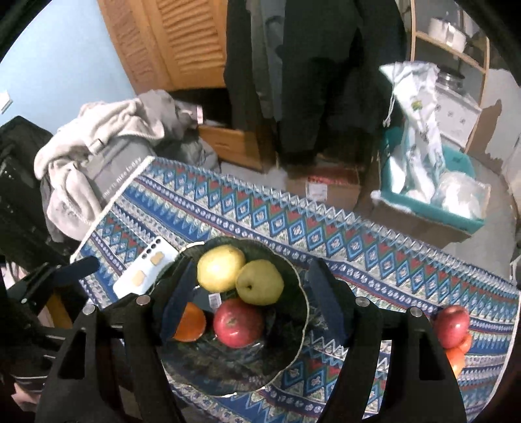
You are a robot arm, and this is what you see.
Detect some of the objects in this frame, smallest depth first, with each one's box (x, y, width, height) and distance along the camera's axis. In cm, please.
1. red apple: [213, 298, 51, 50]; 22.2 cm
2. yellow-green pear: [235, 259, 49, 47]; 22.9 cm
3. dark glass plate: [159, 237, 150, 159]; 23.0 cm
4. orange fruit: [173, 302, 33, 40]; 23.9 cm
5. cardboard box: [286, 165, 75, 46]; 63.5 cm

